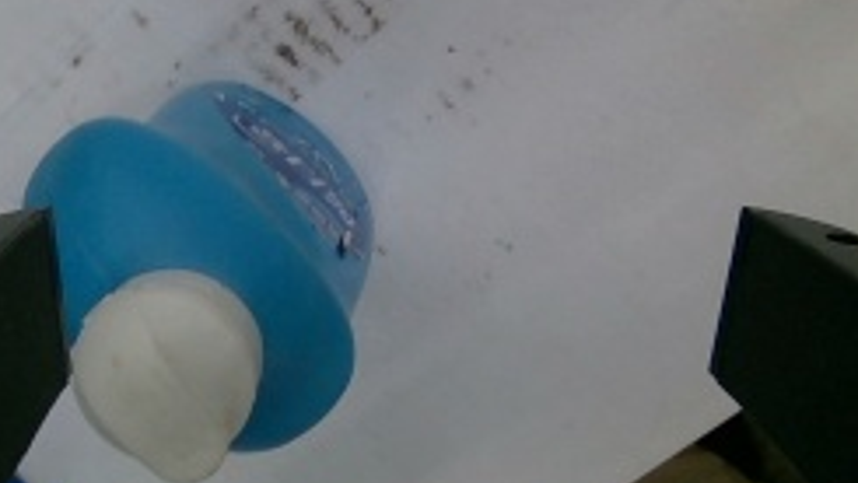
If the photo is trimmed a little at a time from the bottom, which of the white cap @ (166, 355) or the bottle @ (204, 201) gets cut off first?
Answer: the white cap
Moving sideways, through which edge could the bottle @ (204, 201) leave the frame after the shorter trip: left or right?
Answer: left
